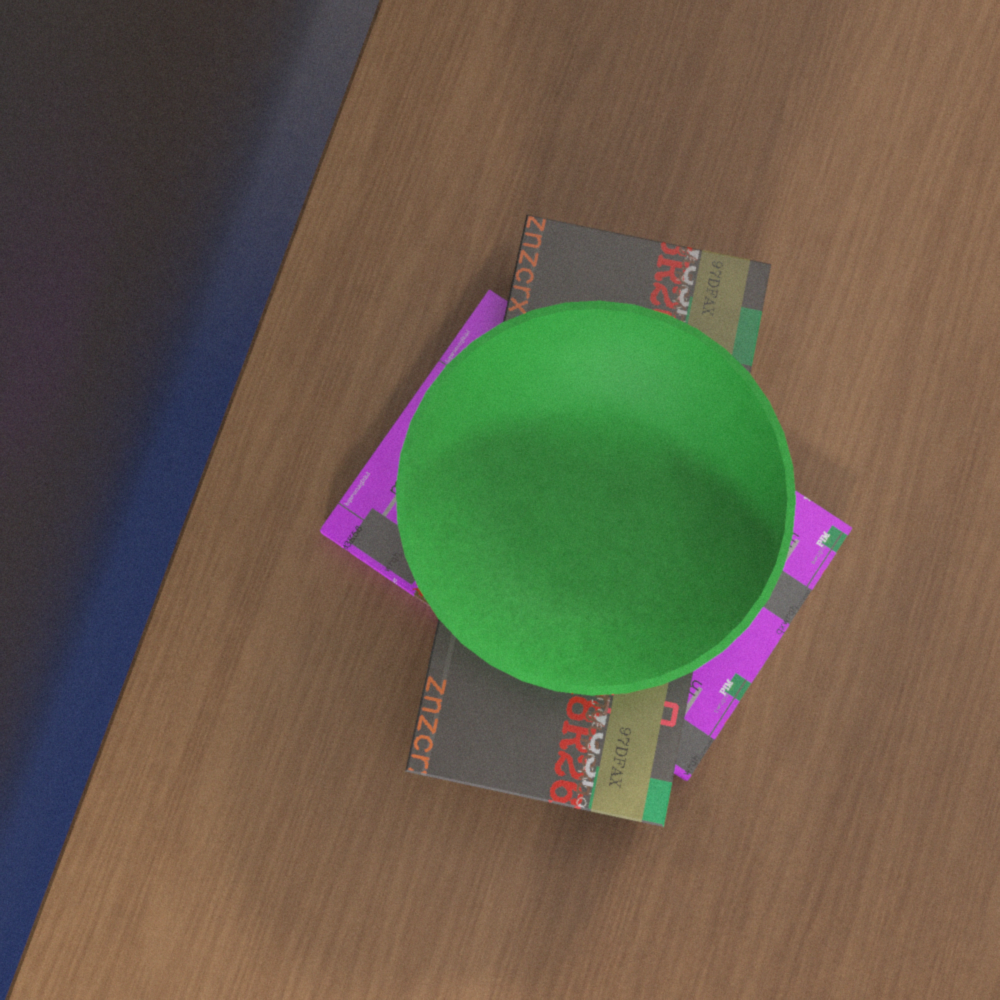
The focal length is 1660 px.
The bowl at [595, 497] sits 23.9 inches from the camera.
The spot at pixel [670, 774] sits 23.4 inches from the camera.
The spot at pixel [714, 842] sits 25.6 inches from the camera.
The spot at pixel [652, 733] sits 23.5 inches from the camera.
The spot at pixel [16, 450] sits 20.2 inches from the camera.
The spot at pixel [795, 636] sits 26.1 inches from the camera.
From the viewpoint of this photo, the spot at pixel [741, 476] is 23.4 inches away.
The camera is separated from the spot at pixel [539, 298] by 24.6 inches.
